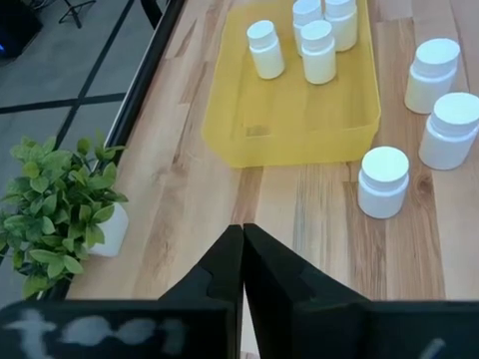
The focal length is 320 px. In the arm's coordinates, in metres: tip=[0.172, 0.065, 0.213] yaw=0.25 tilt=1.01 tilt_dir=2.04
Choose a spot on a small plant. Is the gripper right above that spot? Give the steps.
Small plant: pixel (61, 197)
Going straight down, the gripper lands at: (312, 345)
Offset right in the image ≈ -0.212 m
Offset up in the image ≈ 0.127 m
Image right, in the arm's axes = (cos(yaw), sin(yaw)) = (cos(0.25), sin(0.25)) = (0.969, 0.247)
Image up, in the arm's axes = (-sin(yaw), cos(yaw)) = (-0.247, 0.969)
Move = offset right * image right + offset up * image up = -0.212 * (0.969, 0.247) + 0.127 * (-0.247, 0.969) = (-0.237, 0.071) m
Goal = tip + move = (0.172, 0.065) + (-0.237, 0.071) = (-0.065, 0.136) m
Distance to move = sqrt((-0.237)^2 + 0.071^2) = 0.247 m
Lined up (within 0.02 m)? 0.247 >= 0.02, so no
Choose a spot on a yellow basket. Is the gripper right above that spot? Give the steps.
Yellow basket: pixel (283, 121)
Going straight down, the gripper lands at: (312, 345)
Offset right in the image ≈ 0.010 m, after correcting for the viewing angle (in raw pixels, the point is left of the landing spot)
Offset up in the image ≈ 0.261 m
Image right, in the arm's axes = (cos(yaw), sin(yaw)) = (cos(0.25), sin(0.25)) = (0.969, 0.247)
Image up, in the arm's axes = (-sin(yaw), cos(yaw)) = (-0.247, 0.969)
Move = offset right * image right + offset up * image up = 0.010 * (0.969, 0.247) + 0.261 * (-0.247, 0.969) = (-0.055, 0.255) m
Goal = tip + move = (0.172, 0.065) + (-0.055, 0.255) = (0.117, 0.320) m
Distance to move = sqrt((-0.055)^2 + 0.255^2) = 0.261 m
Lined up (within 0.02 m)? 0.261 >= 0.02, so no
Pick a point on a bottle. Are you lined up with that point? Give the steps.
Bottle: pixel (434, 68)
Going straight down, the gripper lands at: (312, 345)
Offset right in the image ≈ 0.161 m
Offset up in the image ≈ 0.219 m
Image right, in the arm's axes = (cos(yaw), sin(yaw)) = (cos(0.25), sin(0.25)) = (0.969, 0.247)
Image up, in the arm's axes = (-sin(yaw), cos(yaw)) = (-0.247, 0.969)
Move = offset right * image right + offset up * image up = 0.161 * (0.969, 0.247) + 0.219 * (-0.247, 0.969) = (0.102, 0.252) m
Goal = tip + move = (0.172, 0.065) + (0.102, 0.252) = (0.274, 0.317) m
Distance to move = sqrt(0.102^2 + 0.252^2) = 0.272 m
Lined up (within 0.02 m)? 0.272 >= 0.02, so no
